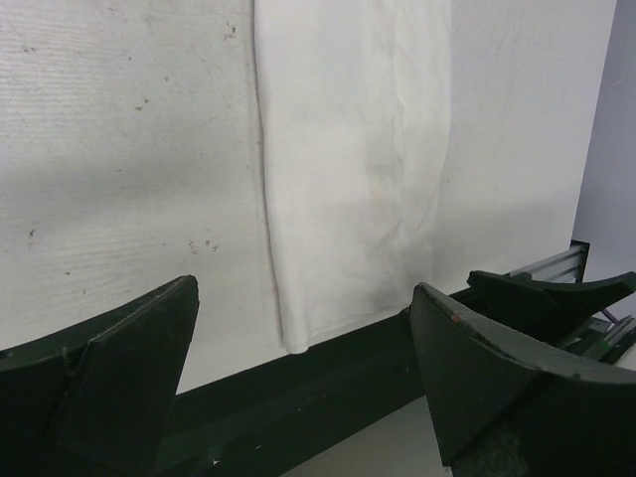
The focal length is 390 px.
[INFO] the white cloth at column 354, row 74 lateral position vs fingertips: Right by 3.4 cm
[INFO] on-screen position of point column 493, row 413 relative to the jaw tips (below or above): Below
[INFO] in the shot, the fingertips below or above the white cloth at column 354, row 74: Below
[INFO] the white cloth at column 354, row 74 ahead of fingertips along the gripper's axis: 23.9 cm
